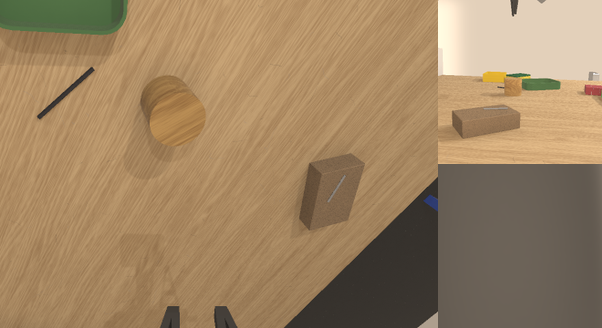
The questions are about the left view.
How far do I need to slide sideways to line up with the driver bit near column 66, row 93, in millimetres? Approximately 116 mm left.
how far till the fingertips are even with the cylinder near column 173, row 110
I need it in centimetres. Roughly 21.0 cm ahead of the tips.
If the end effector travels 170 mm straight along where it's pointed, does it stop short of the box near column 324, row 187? yes
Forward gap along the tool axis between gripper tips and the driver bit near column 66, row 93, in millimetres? About 233 mm, forward only.
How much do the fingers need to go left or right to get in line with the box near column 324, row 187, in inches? It's 8.0 in right.
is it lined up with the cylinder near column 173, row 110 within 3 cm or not yes
